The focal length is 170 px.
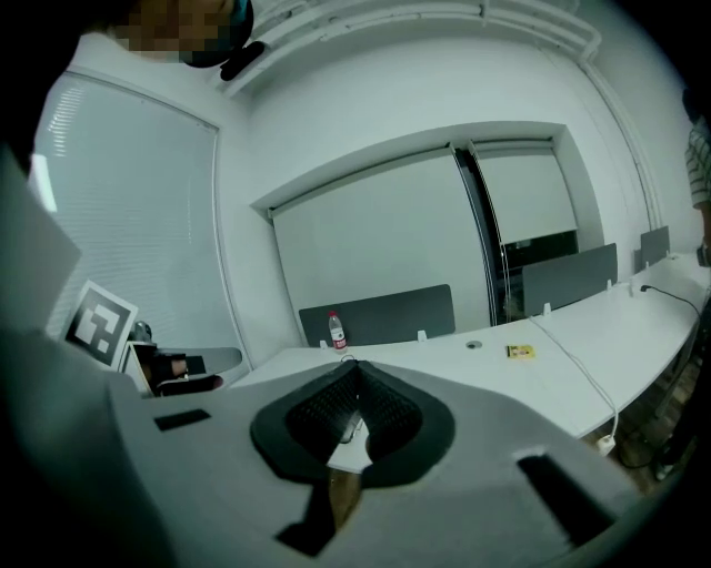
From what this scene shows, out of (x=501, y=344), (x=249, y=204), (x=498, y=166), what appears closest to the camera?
(x=501, y=344)

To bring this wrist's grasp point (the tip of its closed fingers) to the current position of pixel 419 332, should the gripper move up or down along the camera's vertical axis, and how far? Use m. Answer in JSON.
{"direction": "down", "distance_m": 0.203}

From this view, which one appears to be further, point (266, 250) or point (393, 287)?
point (266, 250)

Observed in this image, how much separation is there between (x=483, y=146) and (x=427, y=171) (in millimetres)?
436

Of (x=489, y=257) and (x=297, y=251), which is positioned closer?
(x=489, y=257)

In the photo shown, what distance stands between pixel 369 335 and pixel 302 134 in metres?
1.299

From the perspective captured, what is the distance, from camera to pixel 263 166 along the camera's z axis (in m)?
0.974

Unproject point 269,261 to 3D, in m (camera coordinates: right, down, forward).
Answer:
(-0.634, -0.114, 1.103)

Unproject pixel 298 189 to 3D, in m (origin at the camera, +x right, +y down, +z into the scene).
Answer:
(-0.407, -0.594, 1.016)

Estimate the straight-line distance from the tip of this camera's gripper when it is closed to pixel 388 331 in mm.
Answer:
724

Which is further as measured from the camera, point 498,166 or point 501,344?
point 498,166

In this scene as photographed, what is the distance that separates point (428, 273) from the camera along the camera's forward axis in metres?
0.881

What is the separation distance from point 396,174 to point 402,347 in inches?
37.01

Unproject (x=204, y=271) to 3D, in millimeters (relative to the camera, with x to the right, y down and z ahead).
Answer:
(-805, -32, 695)

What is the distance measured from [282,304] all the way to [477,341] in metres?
1.167

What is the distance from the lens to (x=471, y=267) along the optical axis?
810mm

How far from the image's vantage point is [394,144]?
77.0 cm

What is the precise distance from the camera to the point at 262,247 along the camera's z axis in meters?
1.075

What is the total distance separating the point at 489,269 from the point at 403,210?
579mm

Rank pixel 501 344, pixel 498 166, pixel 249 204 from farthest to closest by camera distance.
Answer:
1. pixel 249 204
2. pixel 498 166
3. pixel 501 344

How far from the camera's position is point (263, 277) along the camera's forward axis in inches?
40.65

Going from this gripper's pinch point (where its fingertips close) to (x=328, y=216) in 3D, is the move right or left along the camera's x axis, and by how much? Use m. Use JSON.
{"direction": "left", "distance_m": 0.187}

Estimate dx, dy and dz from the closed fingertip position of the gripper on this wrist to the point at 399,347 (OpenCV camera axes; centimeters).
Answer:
(19.5, 27.5, 62.7)

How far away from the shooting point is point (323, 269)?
1.058 m

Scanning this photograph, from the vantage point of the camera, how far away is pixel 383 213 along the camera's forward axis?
36.27 inches

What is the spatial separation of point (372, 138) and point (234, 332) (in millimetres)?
1302

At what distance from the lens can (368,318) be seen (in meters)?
0.805
